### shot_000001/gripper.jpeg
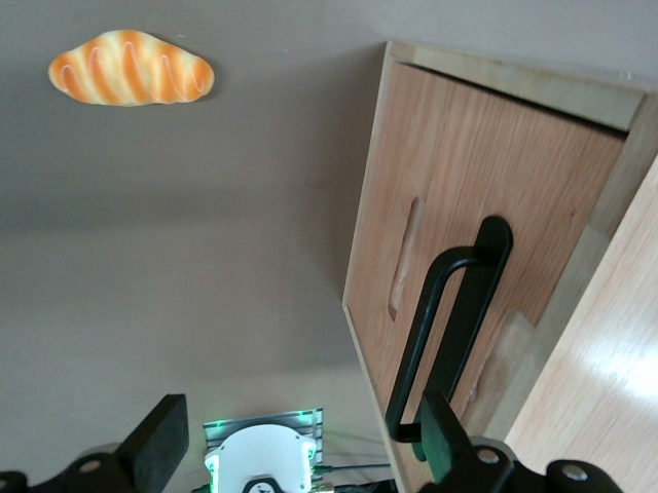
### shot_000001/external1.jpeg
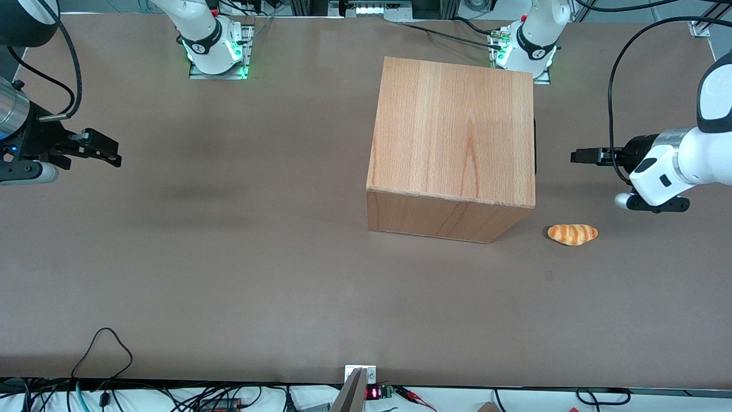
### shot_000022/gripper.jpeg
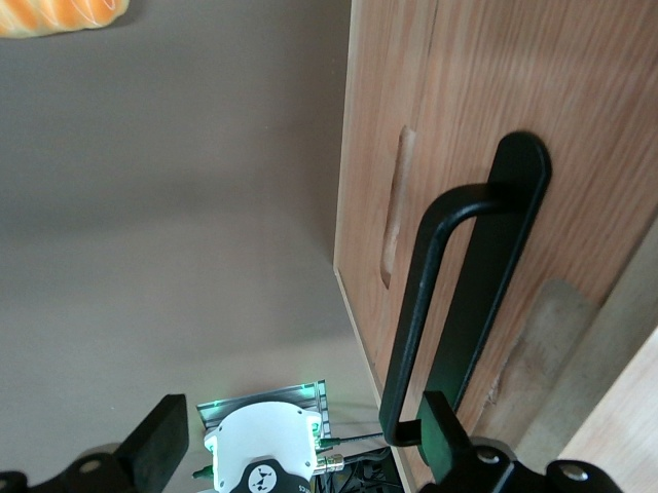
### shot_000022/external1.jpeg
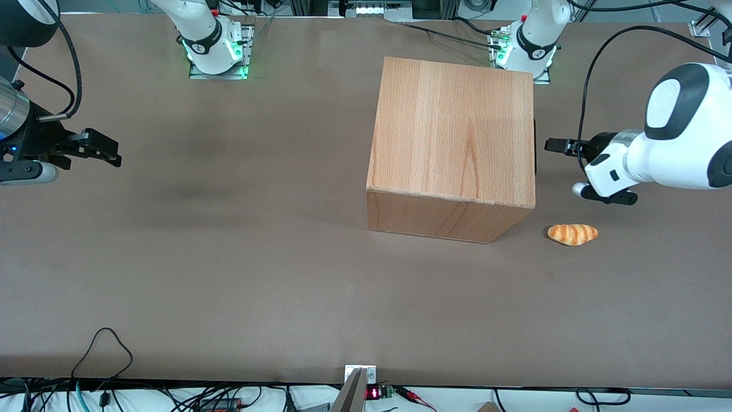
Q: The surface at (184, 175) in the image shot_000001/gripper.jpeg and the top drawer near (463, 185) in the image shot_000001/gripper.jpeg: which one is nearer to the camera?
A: top drawer near (463, 185) in the image shot_000001/gripper.jpeg
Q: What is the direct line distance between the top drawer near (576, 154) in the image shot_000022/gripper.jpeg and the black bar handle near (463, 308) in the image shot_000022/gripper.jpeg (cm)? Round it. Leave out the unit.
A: 9
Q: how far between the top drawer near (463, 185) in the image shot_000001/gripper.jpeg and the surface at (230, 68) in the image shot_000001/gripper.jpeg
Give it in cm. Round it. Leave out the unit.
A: 26
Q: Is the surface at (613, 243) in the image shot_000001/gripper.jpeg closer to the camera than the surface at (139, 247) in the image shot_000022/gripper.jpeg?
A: Yes.
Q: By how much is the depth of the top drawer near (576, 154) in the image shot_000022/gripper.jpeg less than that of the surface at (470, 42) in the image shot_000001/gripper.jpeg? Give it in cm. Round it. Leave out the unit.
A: 30
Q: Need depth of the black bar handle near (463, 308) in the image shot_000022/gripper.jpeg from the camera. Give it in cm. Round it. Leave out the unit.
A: 19
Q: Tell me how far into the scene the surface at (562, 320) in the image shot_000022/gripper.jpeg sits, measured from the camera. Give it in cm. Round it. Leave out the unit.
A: 13
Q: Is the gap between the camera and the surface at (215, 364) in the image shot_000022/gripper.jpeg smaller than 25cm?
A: No.
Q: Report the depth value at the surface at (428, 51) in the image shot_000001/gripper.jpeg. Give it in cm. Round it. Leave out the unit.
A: 31
